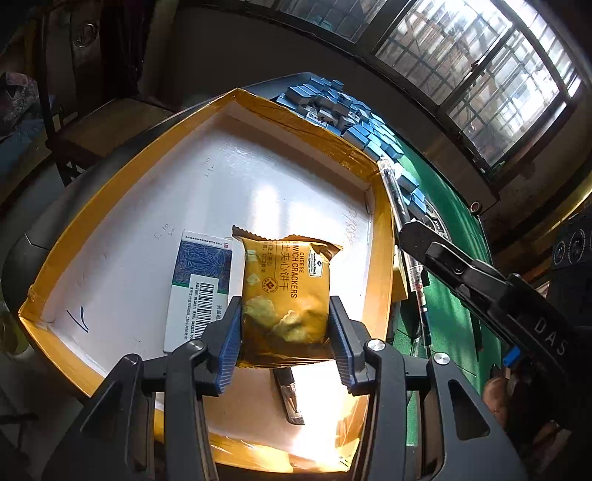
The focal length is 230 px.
depth from camera for the point at 439,168
1: 560 centimetres 2: 204 centimetres 3: 338 centimetres 4: 123 centimetres
4: 123 centimetres
depth from camera for the point at 124,223
1: 72 centimetres 2: 33 centimetres 3: 7 centimetres 4: 15 centimetres
4: 15 centimetres
depth from camera for the point at 386,203
1: 24 centimetres 2: 11 centimetres
1: 24 centimetres
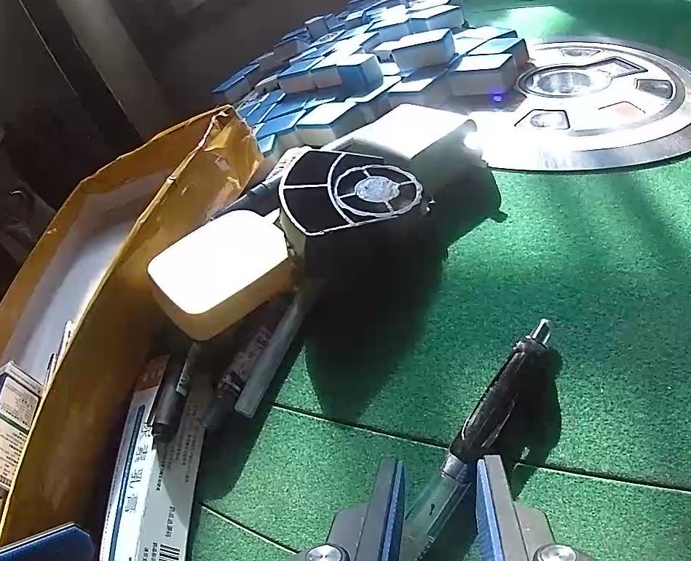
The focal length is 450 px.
depth from camera for the point at 388,443
1: 27 centimetres 2: 14 centimetres
2: 14 centimetres
depth from camera for the point at 212,394
1: 19 centimetres 2: 41 centimetres
1: 19 centimetres
depth from camera for the point at 305,176
1: 12 centimetres 2: 20 centimetres
2: 20 centimetres
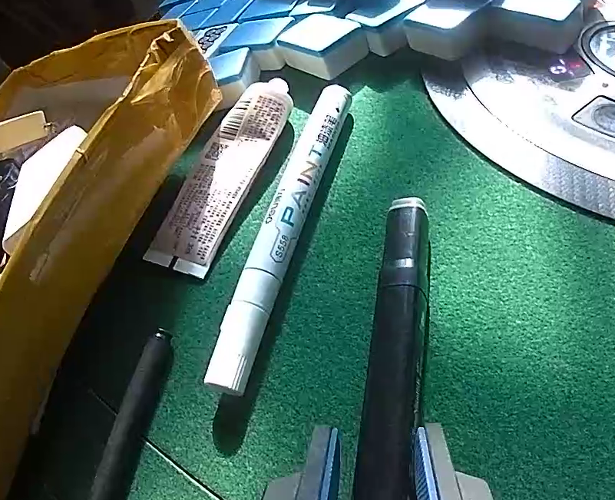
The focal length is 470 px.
depth from camera for the point at 215,54
1: 6 centimetres 2: 13 centimetres 3: 56 centimetres 4: 27 centimetres
4: 27 centimetres
depth from camera for the point at 170,183
1: 13 centimetres 2: 42 centimetres 3: 77 centimetres 4: 23 centimetres
4: 23 centimetres
depth from camera for the point at 325,496
1: 34 centimetres 2: 17 centimetres 3: 9 centimetres
3: 9 centimetres
